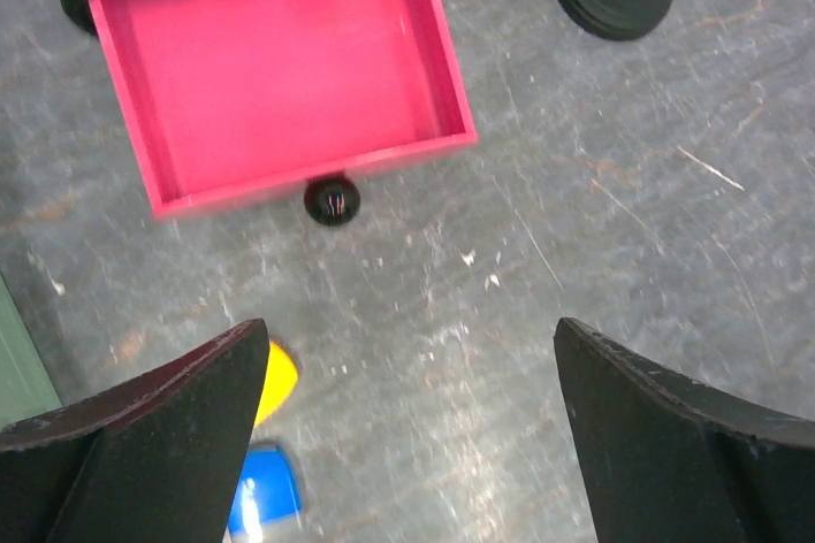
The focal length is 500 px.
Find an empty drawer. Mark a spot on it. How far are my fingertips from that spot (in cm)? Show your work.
Where the fingertips would meet: pixel (411, 331), depth ~ 14.9 cm
Empty drawer: pixel (279, 83), depth ~ 27.9 cm
Forward = object depth - fingertip depth = 27.9 - 14.9 = 13.0 cm
Right of the fingertips ~ -7.6 cm
Down from the fingertips ~ -12.3 cm
Straight-line distance = sqrt(forward**2 + right**2 + down**2) = sqrt(13.0**2 + (-7.6)**2 + (-12.3)**2) = 19.4 cm
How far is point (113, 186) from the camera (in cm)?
32.1
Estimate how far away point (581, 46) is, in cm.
40.7
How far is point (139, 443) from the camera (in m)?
0.08
